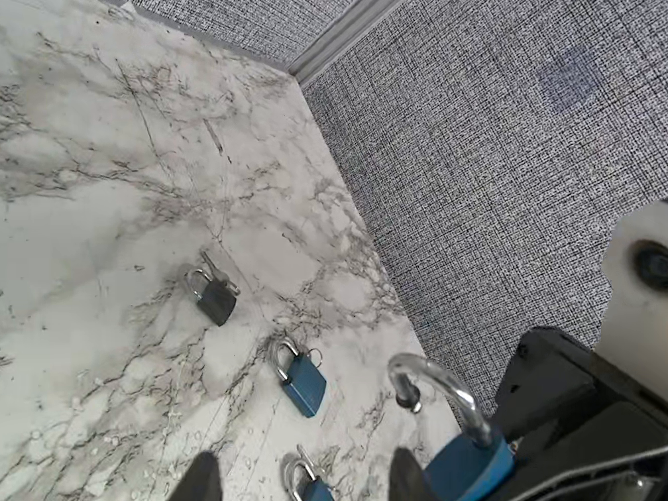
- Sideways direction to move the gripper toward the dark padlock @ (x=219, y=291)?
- Left.
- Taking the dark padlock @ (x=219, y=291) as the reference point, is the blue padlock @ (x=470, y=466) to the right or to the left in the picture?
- Right.
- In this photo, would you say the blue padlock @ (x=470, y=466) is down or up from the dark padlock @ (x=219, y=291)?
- Down.
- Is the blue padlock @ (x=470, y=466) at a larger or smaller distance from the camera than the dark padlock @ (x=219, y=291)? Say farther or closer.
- Closer.
